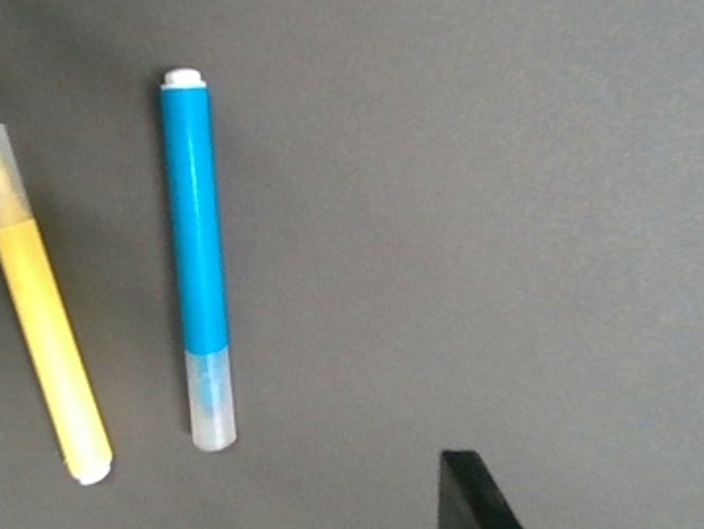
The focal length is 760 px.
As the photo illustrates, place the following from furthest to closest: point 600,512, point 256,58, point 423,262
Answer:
1. point 600,512
2. point 423,262
3. point 256,58

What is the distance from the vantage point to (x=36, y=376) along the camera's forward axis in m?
0.27

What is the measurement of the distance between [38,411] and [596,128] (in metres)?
0.23

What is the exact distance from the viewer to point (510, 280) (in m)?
0.28

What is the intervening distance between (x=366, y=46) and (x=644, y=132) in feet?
0.33

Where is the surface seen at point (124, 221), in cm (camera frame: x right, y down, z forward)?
(-8.1, -1.5, 26.4)

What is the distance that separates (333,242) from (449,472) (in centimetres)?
13.8

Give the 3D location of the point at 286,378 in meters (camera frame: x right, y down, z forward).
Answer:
(-0.025, 0.042, 0.282)

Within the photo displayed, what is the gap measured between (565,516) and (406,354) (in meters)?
0.09

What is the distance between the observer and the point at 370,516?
29.6cm

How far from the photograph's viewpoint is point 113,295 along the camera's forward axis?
0.881 feet

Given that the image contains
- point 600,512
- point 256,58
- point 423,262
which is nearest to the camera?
point 256,58

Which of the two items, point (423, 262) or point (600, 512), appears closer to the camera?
point (423, 262)

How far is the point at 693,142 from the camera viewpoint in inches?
10.96

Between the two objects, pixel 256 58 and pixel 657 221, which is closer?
pixel 256 58

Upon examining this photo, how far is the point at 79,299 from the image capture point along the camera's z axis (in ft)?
0.88

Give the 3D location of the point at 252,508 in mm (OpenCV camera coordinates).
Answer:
(-38, 92, 291)

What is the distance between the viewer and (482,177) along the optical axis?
27.4 centimetres

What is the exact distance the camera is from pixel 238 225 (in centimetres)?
26.8

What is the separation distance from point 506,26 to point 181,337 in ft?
0.52

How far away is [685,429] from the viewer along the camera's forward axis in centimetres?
30.1

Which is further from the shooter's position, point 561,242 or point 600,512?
point 600,512

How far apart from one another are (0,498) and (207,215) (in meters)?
0.14
